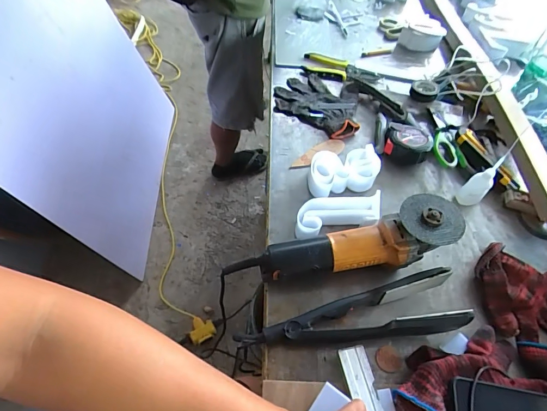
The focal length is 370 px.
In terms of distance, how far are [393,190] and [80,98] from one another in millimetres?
975

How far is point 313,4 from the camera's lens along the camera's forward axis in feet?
3.423

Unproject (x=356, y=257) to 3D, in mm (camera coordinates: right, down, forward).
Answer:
(117, 73, 519)

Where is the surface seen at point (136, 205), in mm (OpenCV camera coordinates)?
(-492, 1, 1319)

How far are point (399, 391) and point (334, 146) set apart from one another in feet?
1.413

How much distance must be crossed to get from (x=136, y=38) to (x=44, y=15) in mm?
993

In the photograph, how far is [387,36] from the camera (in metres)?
0.952

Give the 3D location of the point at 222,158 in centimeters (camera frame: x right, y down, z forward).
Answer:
(-20.3, -18.9, 147.0)

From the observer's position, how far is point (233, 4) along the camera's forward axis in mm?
830

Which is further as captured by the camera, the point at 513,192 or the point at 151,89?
the point at 151,89

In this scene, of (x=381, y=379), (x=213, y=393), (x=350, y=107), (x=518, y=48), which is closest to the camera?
(x=213, y=393)

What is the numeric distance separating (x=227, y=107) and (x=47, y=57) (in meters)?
0.511

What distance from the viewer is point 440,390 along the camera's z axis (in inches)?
17.44

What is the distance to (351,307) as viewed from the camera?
501 millimetres

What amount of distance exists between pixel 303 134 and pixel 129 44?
1031 mm

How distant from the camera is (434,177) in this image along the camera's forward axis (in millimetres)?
695

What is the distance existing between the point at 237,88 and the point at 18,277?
0.888 m

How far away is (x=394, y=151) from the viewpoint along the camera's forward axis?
69.1cm

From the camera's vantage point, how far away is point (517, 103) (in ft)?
2.548

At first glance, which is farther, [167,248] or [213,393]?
[167,248]

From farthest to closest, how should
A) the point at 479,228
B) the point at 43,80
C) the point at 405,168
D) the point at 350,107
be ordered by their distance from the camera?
the point at 43,80
the point at 350,107
the point at 405,168
the point at 479,228

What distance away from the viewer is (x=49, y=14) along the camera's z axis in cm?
105.0

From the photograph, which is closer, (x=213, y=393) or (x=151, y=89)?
(x=213, y=393)
